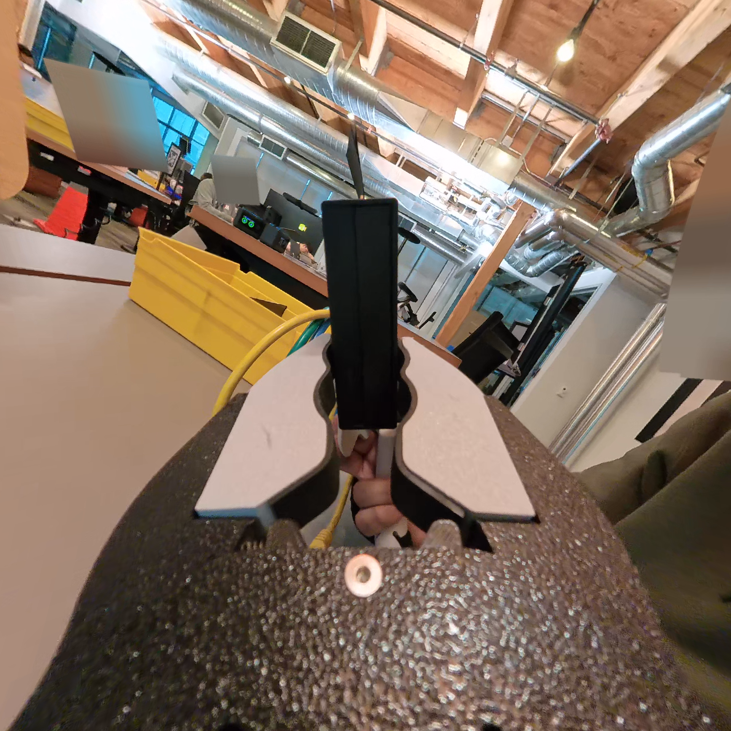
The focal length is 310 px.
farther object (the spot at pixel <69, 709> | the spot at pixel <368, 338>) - the spot at pixel <368, 338>
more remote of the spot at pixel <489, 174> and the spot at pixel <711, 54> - the spot at pixel <489, 174>
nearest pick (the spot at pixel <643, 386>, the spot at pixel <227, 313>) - the spot at pixel <227, 313>
